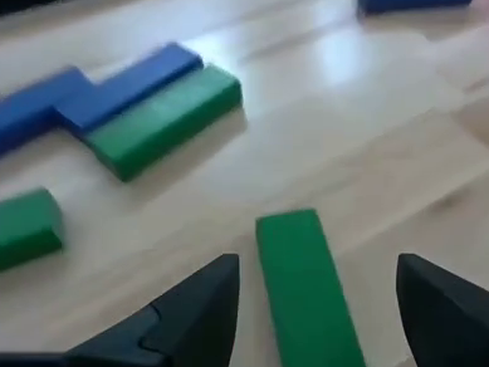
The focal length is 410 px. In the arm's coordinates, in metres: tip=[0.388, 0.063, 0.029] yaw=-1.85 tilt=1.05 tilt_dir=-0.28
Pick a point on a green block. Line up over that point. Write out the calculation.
Green block: at (311, 319)
Where the gripper would land: (317, 319)
Offset right in the picture ≈ -0.002 m
Offset up in the picture ≈ 0.000 m
Picture right, in the arm's axes = (cos(yaw), sin(yaw)) = (cos(-1.85), sin(-1.85)) = (-0.276, -0.961)
Picture up, in the arm's axes = (-sin(yaw), cos(yaw)) = (0.961, -0.276)
Move = offset right · picture right + offset up · picture up = -0.002 · (-0.276, -0.961) + 0.000 · (0.961, -0.276) = (0.001, 0.002) m
New position = tip + move = (0.388, 0.063) + (0.001, 0.002) = (0.389, 0.065) m
Distance to move = √(0.001² + 0.002²) = 0.002 m
Lined up already (within 0.02 m)? 0.002 < 0.02, so yes
